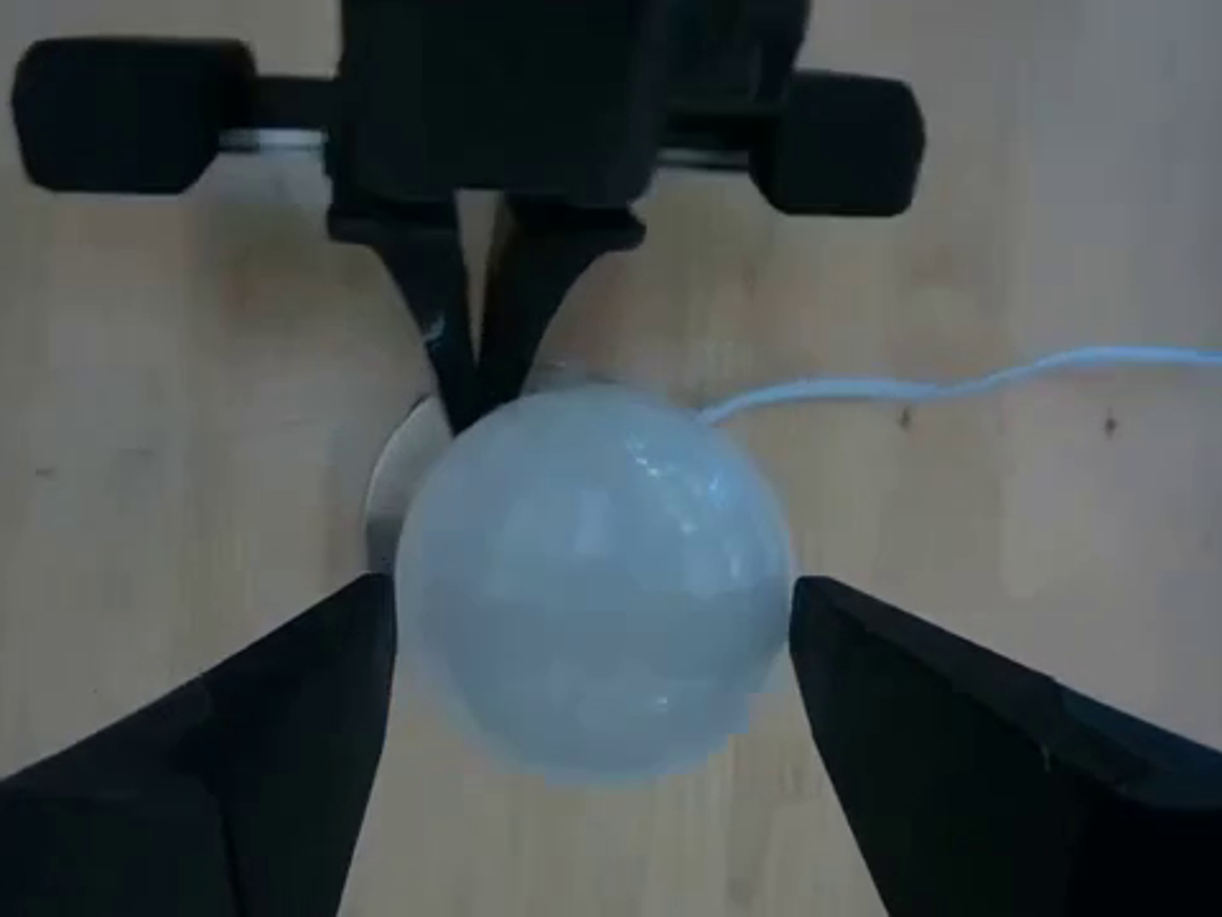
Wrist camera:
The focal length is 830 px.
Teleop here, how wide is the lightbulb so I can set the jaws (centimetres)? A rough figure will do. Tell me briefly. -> About 6 cm.
